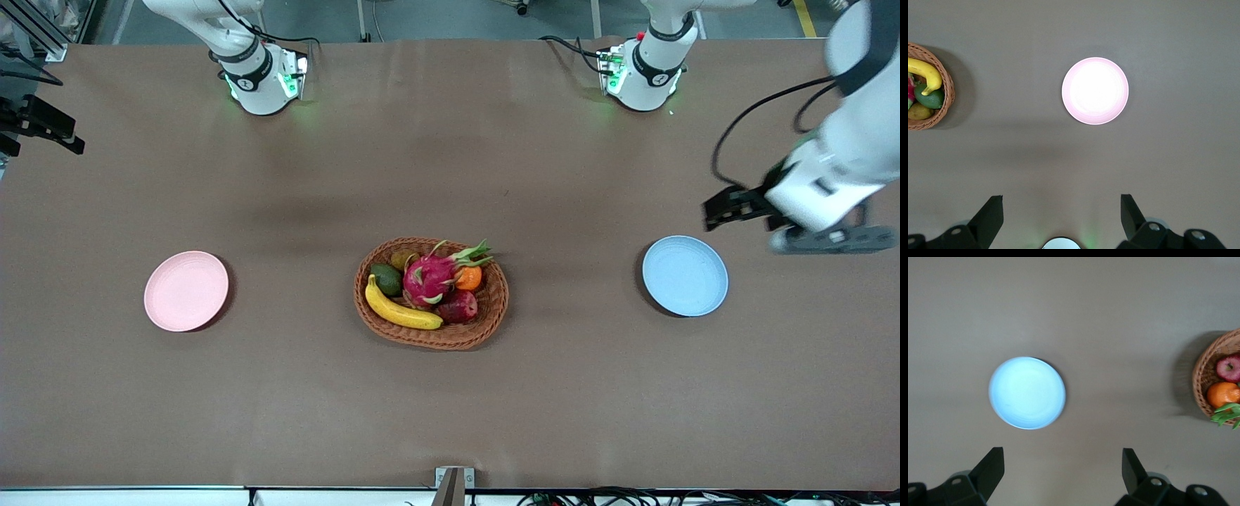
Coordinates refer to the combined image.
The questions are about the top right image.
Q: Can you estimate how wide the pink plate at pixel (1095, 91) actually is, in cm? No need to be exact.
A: Roughly 20 cm.
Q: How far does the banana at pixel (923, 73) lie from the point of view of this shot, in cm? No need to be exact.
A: Roughly 56 cm.
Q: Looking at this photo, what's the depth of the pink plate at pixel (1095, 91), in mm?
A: Roughly 611 mm.
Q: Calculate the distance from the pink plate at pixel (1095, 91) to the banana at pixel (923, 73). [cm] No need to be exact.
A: Roughly 49 cm.
